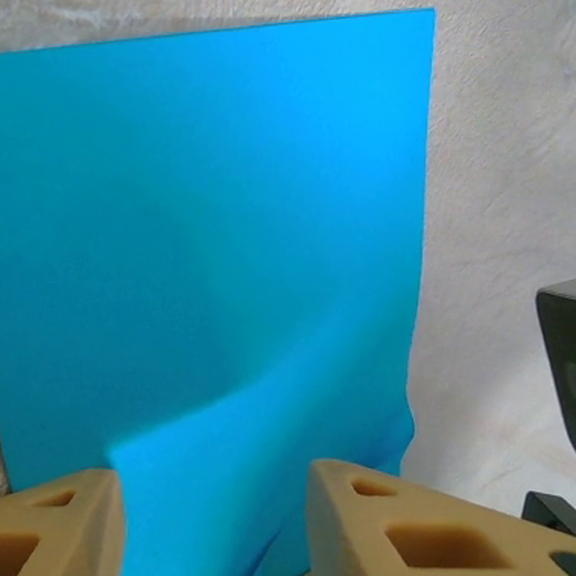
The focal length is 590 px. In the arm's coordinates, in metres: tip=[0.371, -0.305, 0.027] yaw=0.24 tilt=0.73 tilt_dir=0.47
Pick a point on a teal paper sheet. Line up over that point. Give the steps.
Teal paper sheet: pixel (186, 213)
Where the gripper would land: (173, 462)
Offset right in the image ≈ 0.001 m
Offset up in the image ≈ 0.043 m
Image right, in the arm's axes = (cos(yaw), sin(yaw)) = (cos(0.24), sin(0.24)) = (0.971, 0.238)
Image up, in the arm's axes = (-sin(yaw), cos(yaw)) = (-0.238, 0.971)
Move = offset right × image right + offset up × image up = 0.001 × (0.971, 0.238) + 0.043 × (-0.238, 0.971) = (-0.009, 0.042) m
Goal = tip + move = (0.371, -0.305) + (-0.009, 0.042) = (0.362, -0.263) m
Length of the move = √((-0.009)² + 0.042²) = 0.043 m
Lined up before moving (within 0.02 m)? 0.043 ≥ 0.02, so no
